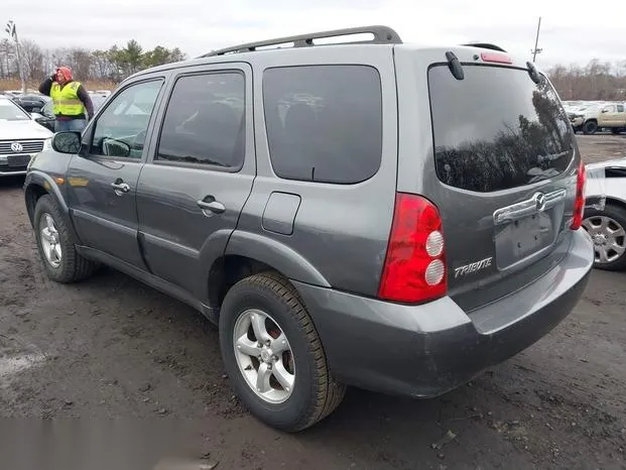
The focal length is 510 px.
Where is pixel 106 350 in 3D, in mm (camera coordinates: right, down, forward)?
(-1368, 765, 3371)

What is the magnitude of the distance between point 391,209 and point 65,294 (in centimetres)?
338

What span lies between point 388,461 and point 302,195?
131cm

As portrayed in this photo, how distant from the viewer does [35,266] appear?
4981 mm

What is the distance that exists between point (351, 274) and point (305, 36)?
51.2 inches

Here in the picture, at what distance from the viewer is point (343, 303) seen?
212 cm

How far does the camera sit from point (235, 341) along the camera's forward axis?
272 cm

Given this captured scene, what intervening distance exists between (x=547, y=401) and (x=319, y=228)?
5.72 ft

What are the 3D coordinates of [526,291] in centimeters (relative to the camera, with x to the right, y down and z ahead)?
(105, 28, 249)

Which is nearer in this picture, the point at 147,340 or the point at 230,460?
the point at 230,460

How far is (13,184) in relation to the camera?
9.44 metres

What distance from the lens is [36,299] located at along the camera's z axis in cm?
419

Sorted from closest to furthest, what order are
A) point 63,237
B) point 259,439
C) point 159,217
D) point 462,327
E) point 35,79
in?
point 462,327 < point 259,439 < point 159,217 < point 63,237 < point 35,79

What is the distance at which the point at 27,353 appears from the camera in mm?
3344

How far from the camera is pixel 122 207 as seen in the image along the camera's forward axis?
3.44 metres

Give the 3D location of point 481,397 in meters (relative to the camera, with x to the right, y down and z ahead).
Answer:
(0.95, 0.92, 2.88)

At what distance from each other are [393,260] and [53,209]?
11.2 ft

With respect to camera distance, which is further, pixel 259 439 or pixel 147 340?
pixel 147 340

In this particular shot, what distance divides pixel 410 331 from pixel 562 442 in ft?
3.93

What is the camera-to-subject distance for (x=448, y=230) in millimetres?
2053

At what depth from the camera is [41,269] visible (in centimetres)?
489

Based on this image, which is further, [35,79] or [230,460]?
[35,79]

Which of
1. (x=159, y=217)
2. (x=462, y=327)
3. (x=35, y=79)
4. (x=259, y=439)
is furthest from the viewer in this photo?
(x=35, y=79)
